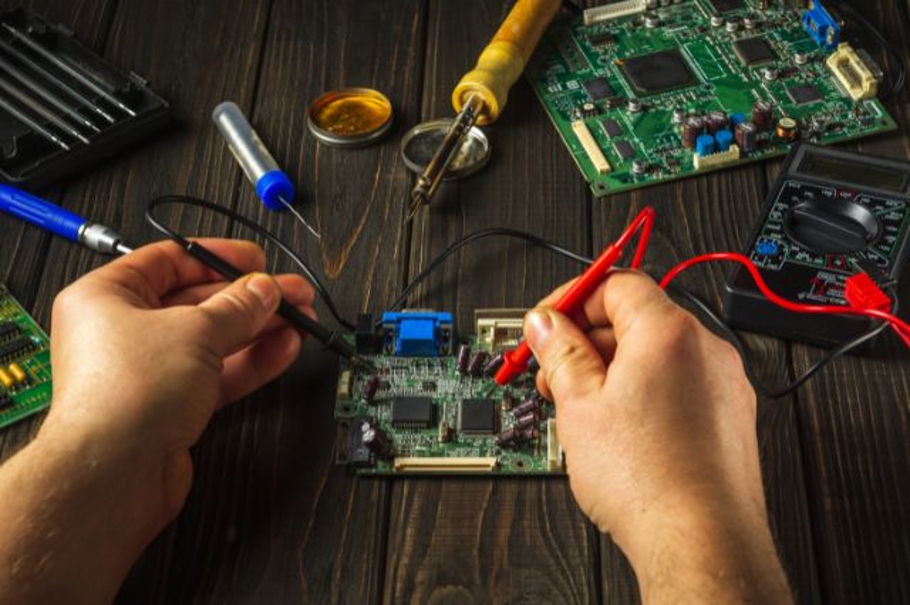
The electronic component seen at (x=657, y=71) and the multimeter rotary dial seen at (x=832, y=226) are 0.130 metres apart.
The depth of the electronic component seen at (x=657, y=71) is 0.757 metres.
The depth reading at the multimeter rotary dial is 0.672 metres.
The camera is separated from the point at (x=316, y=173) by 0.743 metres.
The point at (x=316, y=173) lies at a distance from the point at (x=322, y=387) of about 0.127 metres.
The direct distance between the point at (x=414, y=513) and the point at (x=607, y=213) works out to 0.175 metres.
